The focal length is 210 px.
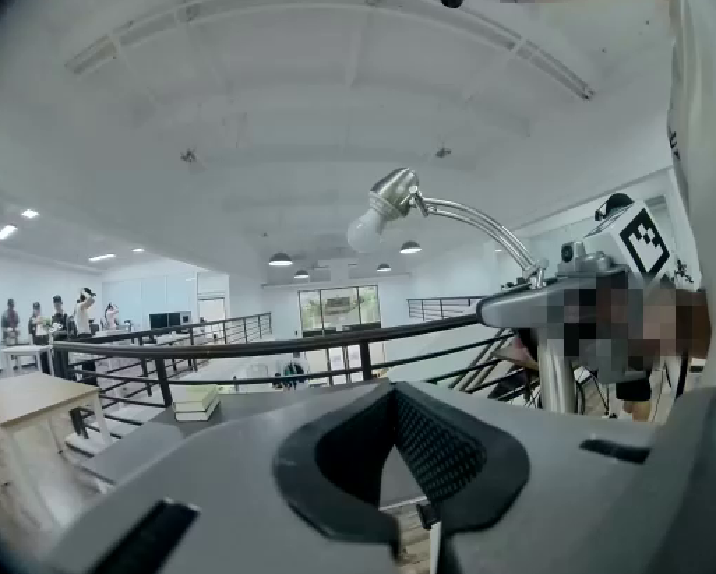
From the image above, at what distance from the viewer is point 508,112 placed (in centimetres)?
204.8

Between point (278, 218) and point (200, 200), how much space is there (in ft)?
6.66

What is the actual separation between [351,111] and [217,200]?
360.5 centimetres

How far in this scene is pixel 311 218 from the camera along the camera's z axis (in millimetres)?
5674

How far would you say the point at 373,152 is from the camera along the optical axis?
3.29 m

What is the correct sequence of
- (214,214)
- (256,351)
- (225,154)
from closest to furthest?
(256,351), (225,154), (214,214)

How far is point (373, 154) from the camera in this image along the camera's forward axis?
3.32 m

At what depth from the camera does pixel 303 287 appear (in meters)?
7.79

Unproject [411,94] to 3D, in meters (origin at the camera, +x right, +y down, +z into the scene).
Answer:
(0.599, -2.468, 2.049)

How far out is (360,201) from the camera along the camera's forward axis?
502.4 centimetres

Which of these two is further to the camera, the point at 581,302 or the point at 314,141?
the point at 314,141

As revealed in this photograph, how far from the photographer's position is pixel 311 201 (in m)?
4.84

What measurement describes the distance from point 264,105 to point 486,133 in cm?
333.3

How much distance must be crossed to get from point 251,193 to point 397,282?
18.771 ft

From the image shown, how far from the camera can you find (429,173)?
12.707ft

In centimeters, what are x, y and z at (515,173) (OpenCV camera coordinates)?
(309.1, -228.5, 318.2)

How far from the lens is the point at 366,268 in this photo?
25.503 feet

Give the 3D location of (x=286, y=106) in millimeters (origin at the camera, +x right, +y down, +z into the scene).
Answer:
(-1004, -2328, 2217)

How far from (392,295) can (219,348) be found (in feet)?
23.45

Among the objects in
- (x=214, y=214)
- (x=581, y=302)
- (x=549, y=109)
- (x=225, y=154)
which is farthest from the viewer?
(x=214, y=214)

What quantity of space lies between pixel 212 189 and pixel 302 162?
6.800ft

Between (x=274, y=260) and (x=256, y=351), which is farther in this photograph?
(x=274, y=260)
